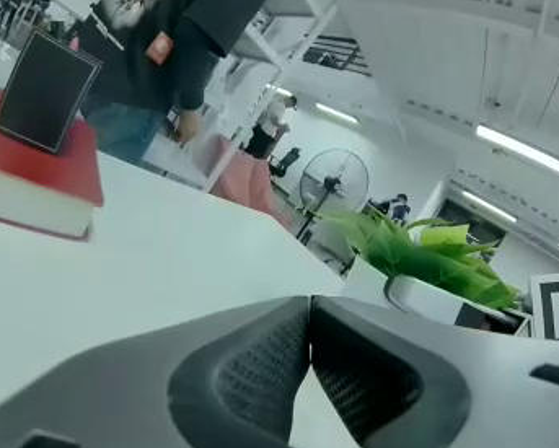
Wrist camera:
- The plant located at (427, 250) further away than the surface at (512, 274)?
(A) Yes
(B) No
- B
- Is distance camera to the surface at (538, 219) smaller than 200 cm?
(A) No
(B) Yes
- A
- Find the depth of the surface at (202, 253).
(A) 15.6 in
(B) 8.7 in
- A
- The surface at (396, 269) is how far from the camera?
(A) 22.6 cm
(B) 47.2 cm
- A
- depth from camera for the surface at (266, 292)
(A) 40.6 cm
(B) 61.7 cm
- A
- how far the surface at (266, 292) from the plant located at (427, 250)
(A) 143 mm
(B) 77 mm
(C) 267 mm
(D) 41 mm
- C
